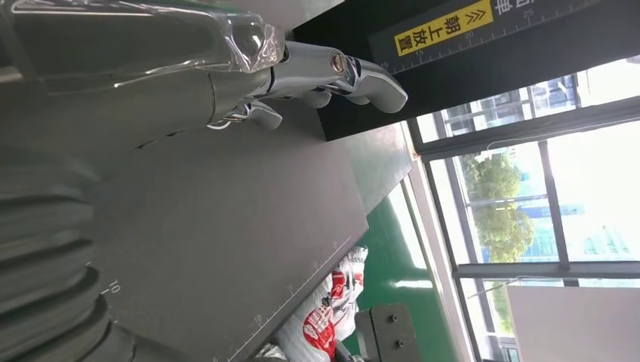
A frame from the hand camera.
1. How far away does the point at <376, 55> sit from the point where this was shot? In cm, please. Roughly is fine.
I'd say 38 centimetres.
